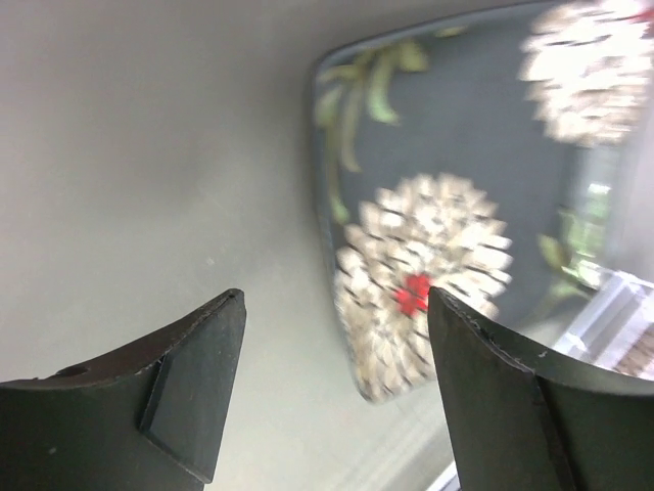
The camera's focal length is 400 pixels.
(1) Which is closer to the camera if you compare the spot at (x=315, y=308) and the spot at (x=273, y=155)?
(A) the spot at (x=315, y=308)
(B) the spot at (x=273, y=155)
Solution: B
(2) Which is closer to the camera if you compare the spot at (x=243, y=91) and the spot at (x=313, y=382)?
(A) the spot at (x=313, y=382)
(B) the spot at (x=243, y=91)
Solution: B
(3) Which is closer to the camera if you compare the spot at (x=544, y=54) and the spot at (x=188, y=51)?
(A) the spot at (x=544, y=54)
(B) the spot at (x=188, y=51)
Solution: B
(4) What's the distance from my viewpoint to the spot at (x=338, y=171)?
(A) 86.7 cm
(B) 188.3 cm
(C) 18.4 cm
(D) 39.9 cm
Solution: C
